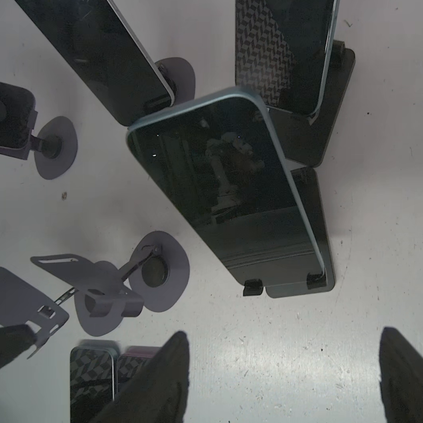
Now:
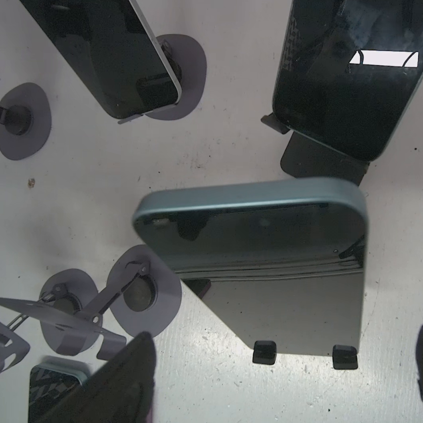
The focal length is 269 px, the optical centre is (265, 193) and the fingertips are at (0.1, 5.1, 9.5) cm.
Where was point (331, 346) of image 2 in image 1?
[306, 274]
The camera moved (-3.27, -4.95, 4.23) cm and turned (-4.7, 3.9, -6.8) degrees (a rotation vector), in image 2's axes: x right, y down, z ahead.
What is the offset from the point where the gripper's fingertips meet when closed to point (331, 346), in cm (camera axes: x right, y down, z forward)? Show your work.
Match in image 1: (306, 274)
Lens distortion: small
Corrected for the turn = (306, 274) rotated by (4.7, -3.9, 6.8) degrees = (279, 253)
Disparity in y = 253 - 346 = -93 px
Pixels from centre = 253 - 193 = 60 px
Depth = (focal length * move down - pixels from centre * move ahead) / disparity = (269 * (-4.95) - 60 * 4.23) / (-93) = (-1331.55 - 253.8) / (-93) = -1585.35 / (-93) = 17.0 cm
Right of the camera ~ 4.1 cm
Down from the camera ~ 9.0 cm
Offset = (right, down, depth) - fingertips = (4.1, 9.0, 17.0) - (0.1, 5.1, 9.5) = (4.0, 3.9, 7.5) cm
Between the fingers? no
